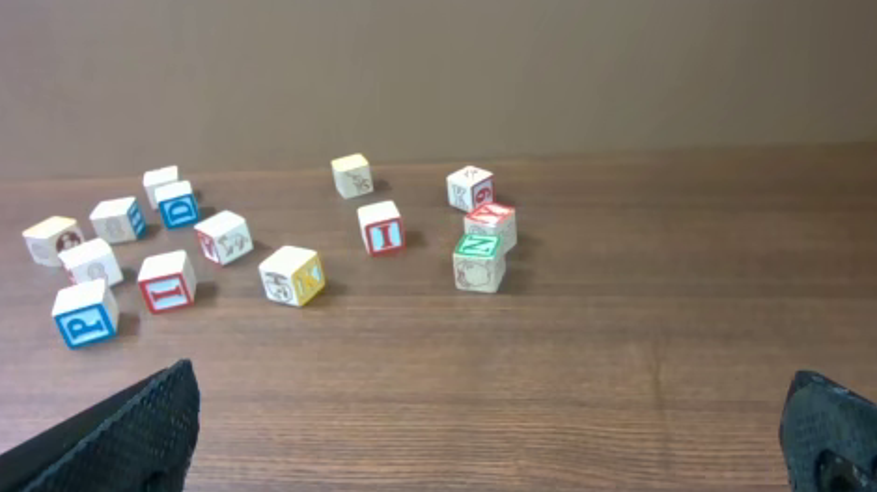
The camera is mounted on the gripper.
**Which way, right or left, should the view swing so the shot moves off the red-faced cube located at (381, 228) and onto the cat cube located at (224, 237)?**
Left.

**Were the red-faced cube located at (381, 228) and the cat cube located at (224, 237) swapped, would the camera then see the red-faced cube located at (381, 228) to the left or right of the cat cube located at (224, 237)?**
Left.

